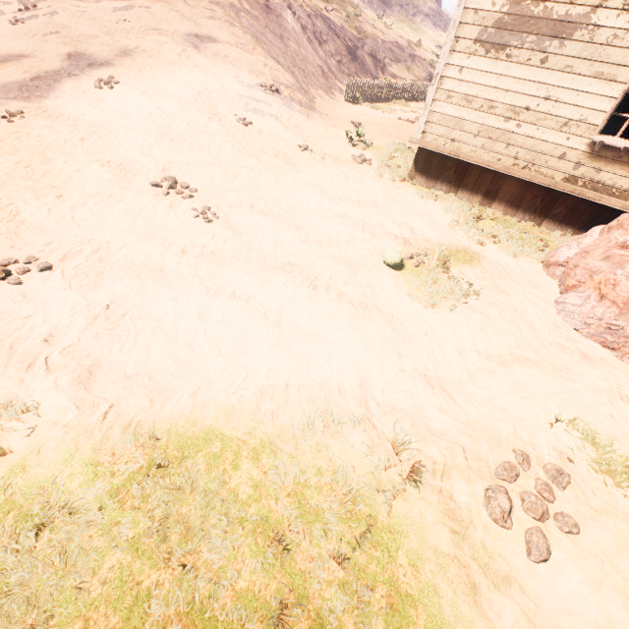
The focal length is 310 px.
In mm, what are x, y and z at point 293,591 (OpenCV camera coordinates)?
(-134, 1759, 2000)

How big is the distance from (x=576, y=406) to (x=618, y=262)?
8.61 ft

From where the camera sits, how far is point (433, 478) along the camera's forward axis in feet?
8.73

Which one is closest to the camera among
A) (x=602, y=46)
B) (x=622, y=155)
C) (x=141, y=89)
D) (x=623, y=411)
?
(x=623, y=411)

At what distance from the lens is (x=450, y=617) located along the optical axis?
2.02m

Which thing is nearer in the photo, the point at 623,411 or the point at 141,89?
the point at 623,411

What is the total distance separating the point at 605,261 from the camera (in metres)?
4.73

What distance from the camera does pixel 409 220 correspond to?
651 cm

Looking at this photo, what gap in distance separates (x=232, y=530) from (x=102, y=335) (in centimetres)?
228

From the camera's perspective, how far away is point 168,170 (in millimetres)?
6328

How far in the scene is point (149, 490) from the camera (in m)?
2.25

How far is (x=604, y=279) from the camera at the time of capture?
14.6ft

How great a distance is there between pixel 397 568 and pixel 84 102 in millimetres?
10768

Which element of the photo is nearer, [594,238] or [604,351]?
[604,351]

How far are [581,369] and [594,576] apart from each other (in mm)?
2419

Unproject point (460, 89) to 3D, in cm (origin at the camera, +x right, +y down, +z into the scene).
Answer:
(313, -482, 675)

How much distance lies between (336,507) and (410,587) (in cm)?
66

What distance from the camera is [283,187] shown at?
6.87 m

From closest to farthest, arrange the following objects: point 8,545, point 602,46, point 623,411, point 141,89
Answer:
point 8,545
point 623,411
point 602,46
point 141,89

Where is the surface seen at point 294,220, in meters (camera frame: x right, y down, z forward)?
(-0.37, -1.72, 5.77)

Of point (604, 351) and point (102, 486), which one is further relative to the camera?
point (604, 351)

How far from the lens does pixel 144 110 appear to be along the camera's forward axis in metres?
7.88

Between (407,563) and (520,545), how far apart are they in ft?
3.03
